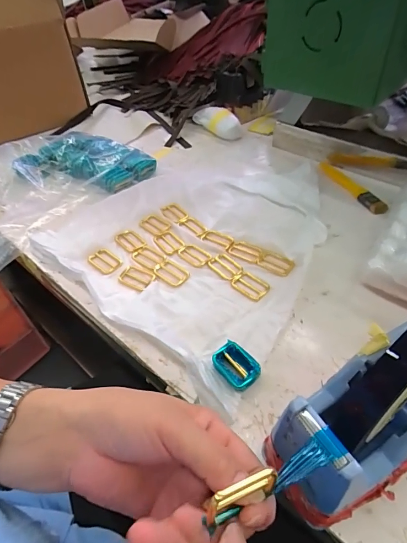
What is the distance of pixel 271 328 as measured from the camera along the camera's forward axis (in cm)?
37.6

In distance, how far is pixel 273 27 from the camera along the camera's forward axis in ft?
1.312

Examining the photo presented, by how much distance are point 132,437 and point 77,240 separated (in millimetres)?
332

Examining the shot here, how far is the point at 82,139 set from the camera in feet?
2.174

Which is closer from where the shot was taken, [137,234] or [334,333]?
[334,333]

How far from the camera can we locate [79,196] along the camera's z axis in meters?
0.587

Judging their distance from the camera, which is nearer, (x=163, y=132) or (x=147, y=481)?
(x=147, y=481)

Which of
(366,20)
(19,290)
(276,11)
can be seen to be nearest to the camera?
(366,20)

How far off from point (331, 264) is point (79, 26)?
123.4 cm

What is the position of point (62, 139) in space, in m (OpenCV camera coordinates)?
(-0.260, -0.242, 0.641)

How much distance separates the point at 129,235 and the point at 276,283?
22.3 centimetres

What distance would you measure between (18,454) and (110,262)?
0.276 m

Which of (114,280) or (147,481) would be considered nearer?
(147,481)

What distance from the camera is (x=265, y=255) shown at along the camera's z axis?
0.462 m

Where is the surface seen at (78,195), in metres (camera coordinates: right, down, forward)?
(-0.212, -0.130, 0.591)

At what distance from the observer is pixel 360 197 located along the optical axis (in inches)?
20.75

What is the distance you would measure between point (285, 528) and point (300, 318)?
198mm

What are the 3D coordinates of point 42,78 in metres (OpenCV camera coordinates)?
(-0.296, -0.356, 0.641)

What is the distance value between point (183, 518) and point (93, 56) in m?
1.338

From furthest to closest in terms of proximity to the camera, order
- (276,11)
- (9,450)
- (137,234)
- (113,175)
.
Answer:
(113,175) > (137,234) > (276,11) > (9,450)

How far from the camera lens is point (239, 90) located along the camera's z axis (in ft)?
2.344

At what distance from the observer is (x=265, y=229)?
47.8cm

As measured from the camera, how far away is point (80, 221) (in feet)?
1.615
